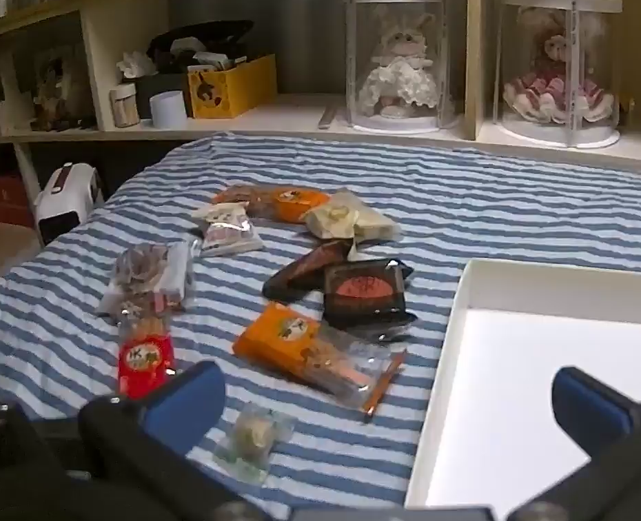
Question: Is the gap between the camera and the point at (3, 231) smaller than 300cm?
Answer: yes

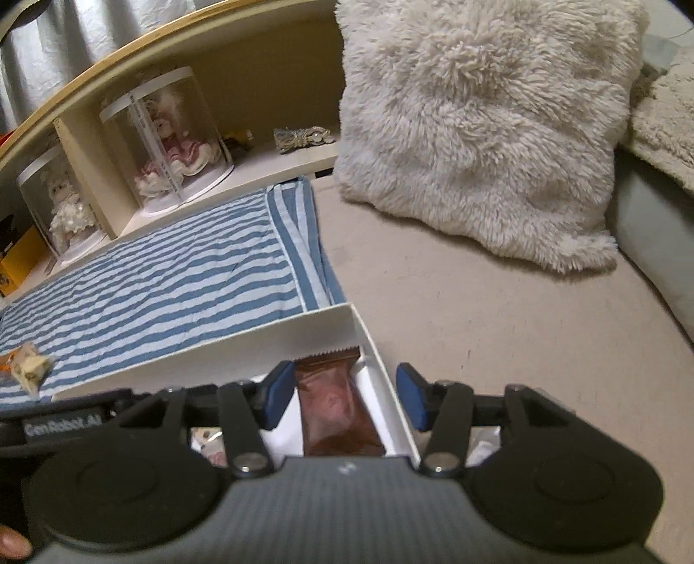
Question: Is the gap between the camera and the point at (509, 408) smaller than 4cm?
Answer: no

